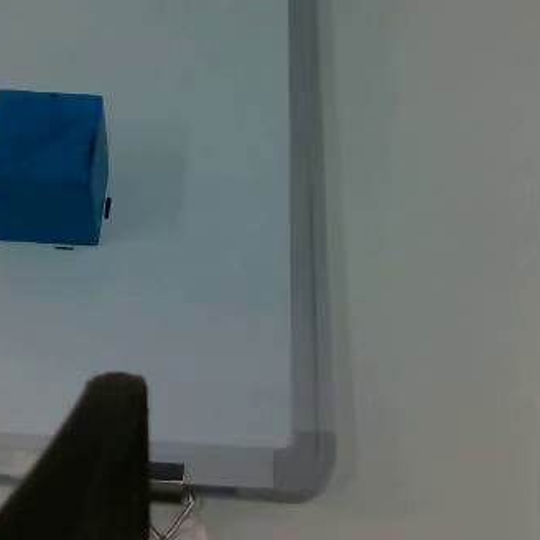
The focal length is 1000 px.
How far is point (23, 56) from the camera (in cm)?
54.2
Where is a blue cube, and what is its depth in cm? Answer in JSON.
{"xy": [45, 165], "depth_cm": 42.7}
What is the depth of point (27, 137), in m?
0.436
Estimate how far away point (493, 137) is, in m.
0.510
